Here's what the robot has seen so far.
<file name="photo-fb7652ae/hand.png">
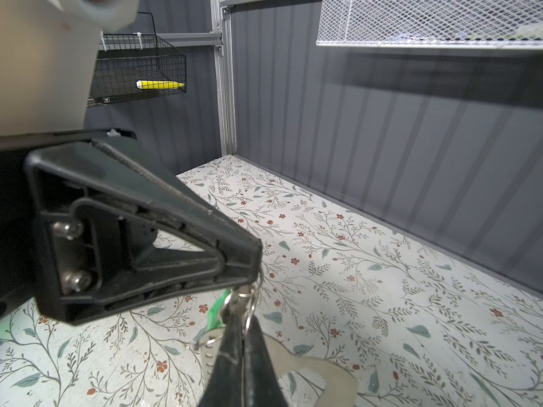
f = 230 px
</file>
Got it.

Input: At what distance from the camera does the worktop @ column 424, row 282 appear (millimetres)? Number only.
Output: 468
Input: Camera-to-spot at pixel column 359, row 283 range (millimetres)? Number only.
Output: 457
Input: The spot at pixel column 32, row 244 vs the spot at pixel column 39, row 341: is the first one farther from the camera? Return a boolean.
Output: false
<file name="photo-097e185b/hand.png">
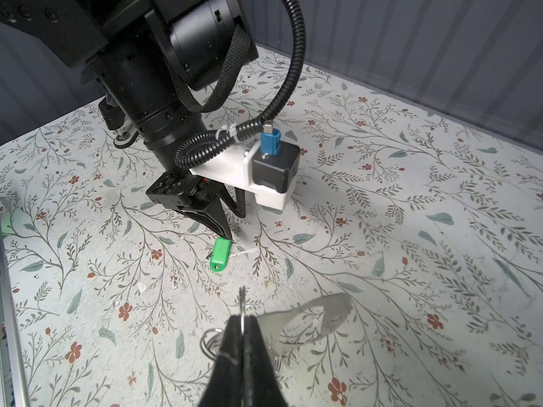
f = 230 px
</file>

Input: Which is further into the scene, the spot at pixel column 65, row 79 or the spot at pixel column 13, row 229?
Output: spot at pixel column 65, row 79
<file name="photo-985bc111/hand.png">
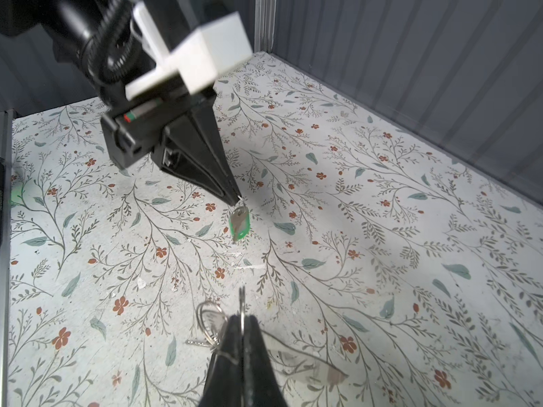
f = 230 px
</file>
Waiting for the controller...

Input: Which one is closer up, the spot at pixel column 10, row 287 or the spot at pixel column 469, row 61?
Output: spot at pixel column 10, row 287
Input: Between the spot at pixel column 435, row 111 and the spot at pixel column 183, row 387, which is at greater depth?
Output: spot at pixel column 435, row 111
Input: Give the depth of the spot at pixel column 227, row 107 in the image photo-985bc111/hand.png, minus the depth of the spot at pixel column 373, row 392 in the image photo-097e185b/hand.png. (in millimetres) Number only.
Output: 299
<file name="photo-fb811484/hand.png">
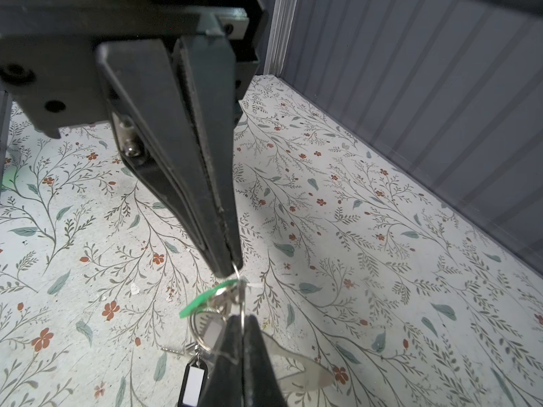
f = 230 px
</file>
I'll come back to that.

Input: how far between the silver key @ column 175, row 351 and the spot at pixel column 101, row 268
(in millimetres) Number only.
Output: 137
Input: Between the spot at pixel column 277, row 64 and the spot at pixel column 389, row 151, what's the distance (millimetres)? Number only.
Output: 472
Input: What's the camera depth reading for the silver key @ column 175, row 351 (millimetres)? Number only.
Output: 236
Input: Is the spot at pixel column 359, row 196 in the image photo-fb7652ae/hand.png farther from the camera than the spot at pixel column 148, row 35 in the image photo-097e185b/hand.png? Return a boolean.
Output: true
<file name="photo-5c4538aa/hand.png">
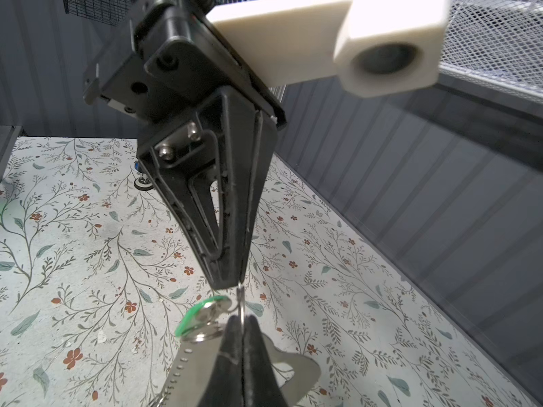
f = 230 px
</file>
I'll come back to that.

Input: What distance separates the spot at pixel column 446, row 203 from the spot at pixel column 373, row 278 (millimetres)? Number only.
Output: 203
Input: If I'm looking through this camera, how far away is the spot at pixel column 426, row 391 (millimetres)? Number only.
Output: 366
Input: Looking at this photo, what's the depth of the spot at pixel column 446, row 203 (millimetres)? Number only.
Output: 510
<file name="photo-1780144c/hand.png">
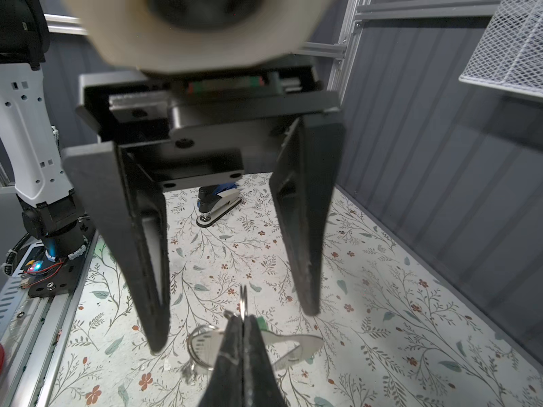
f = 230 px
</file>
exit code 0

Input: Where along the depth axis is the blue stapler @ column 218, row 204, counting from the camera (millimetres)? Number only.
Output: 582
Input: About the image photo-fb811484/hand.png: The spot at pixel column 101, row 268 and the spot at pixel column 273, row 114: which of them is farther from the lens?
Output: spot at pixel column 273, row 114
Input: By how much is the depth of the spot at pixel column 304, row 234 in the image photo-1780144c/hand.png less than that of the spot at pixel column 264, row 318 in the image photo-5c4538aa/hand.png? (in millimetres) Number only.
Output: 257
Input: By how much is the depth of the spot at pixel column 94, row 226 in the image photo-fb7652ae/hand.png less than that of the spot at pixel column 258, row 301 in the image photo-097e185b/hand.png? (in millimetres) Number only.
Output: 200
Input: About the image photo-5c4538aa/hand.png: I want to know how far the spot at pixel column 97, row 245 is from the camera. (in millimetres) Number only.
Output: 342
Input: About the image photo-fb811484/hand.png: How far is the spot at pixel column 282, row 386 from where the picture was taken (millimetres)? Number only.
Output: 243
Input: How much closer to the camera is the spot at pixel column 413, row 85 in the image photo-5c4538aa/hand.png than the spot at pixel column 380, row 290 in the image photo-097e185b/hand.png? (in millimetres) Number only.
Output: 182
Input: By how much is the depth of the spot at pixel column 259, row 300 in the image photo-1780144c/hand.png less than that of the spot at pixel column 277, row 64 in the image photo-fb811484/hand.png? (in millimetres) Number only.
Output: 369
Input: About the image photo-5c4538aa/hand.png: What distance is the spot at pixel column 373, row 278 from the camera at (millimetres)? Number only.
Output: 510
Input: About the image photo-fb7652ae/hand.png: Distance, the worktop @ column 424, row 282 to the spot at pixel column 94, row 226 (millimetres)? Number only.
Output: 537
